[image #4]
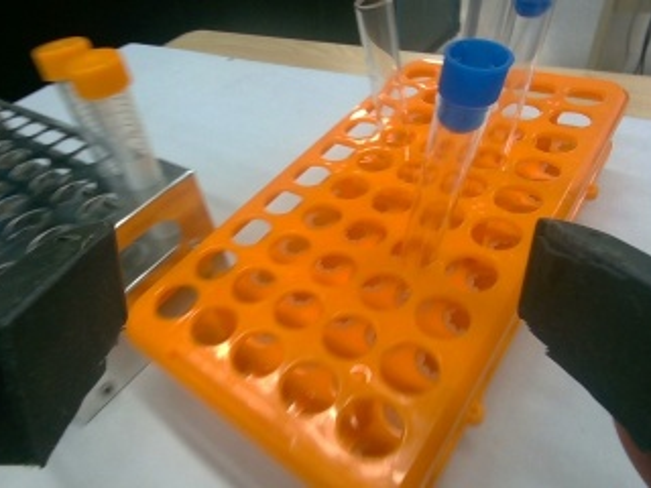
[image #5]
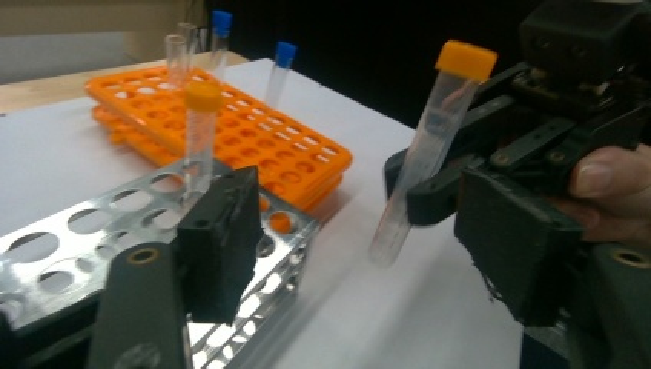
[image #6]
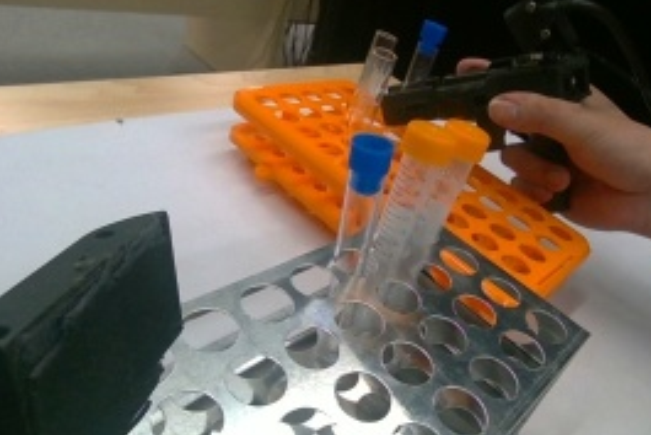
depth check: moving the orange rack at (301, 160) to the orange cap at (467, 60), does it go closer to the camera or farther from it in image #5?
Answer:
closer
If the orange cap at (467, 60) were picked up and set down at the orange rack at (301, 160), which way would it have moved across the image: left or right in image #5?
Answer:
left
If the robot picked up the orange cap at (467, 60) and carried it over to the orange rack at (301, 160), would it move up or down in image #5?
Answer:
down
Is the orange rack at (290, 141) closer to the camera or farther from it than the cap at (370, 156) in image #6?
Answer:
farther
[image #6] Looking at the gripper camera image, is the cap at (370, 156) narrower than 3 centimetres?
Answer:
yes
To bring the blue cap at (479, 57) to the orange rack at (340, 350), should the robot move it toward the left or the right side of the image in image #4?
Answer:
left
